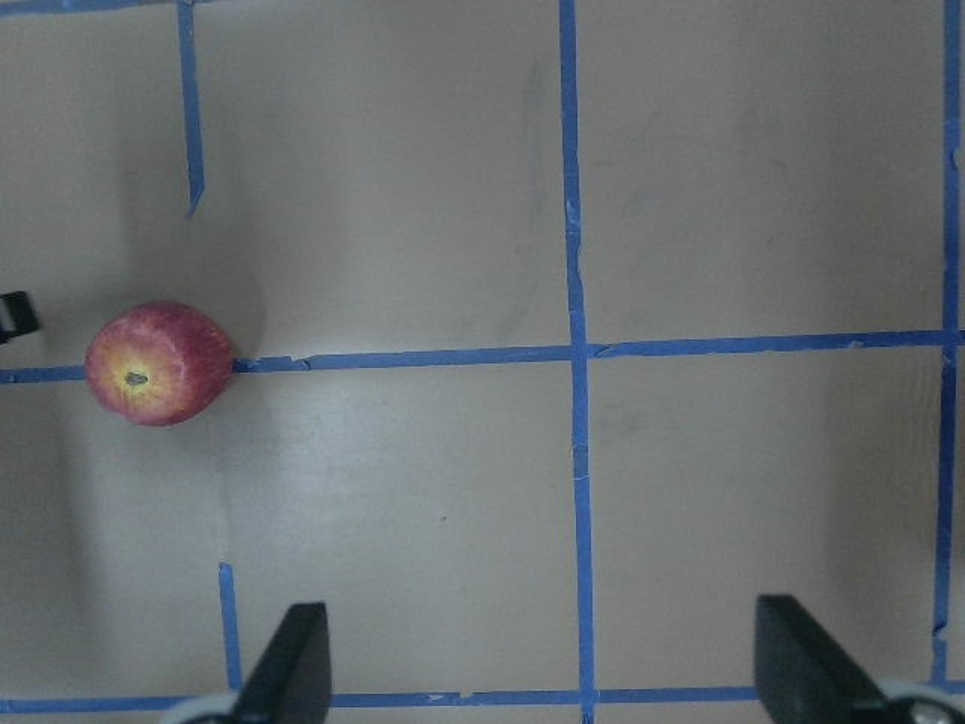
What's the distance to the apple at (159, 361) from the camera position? 41.2 centimeters
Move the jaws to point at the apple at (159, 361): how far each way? 20.5 centimeters to the left, then 3.0 centimeters up
